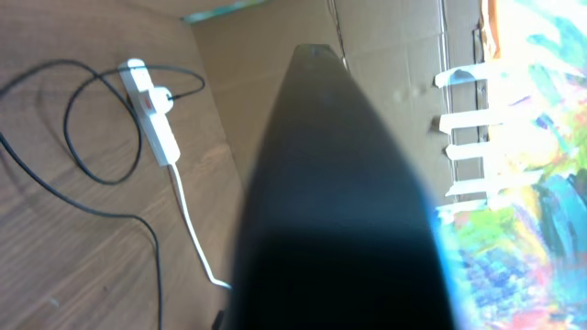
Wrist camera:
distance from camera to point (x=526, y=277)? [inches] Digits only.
46.1
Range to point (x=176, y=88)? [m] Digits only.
0.752
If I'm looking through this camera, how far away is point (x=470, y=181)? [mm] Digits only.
1041
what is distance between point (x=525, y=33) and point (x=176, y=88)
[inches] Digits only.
39.9
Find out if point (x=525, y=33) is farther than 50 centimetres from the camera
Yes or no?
Yes.
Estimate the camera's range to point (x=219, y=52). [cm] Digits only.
95.1
